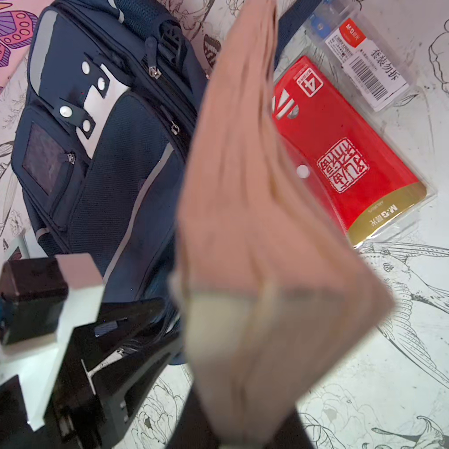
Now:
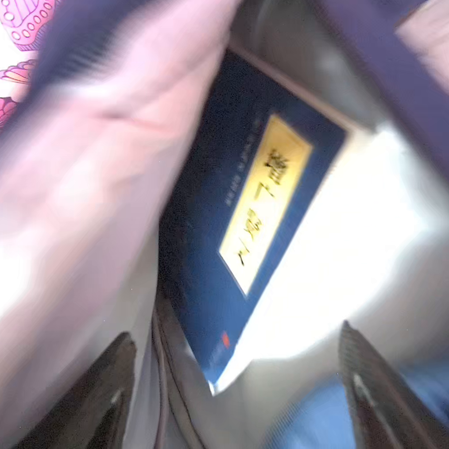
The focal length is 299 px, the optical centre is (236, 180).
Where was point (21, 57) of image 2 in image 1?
out of view
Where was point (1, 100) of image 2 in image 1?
out of view
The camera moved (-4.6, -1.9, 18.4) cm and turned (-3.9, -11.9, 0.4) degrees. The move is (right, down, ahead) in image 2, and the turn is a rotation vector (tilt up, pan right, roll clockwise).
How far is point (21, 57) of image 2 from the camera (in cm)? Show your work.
Match in image 1: out of view, so can't triangulate
Depth by eye ~ 54.1 cm
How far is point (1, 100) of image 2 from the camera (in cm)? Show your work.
Match in image 1: out of view, so can't triangulate
Depth by eye ~ 61.3 cm
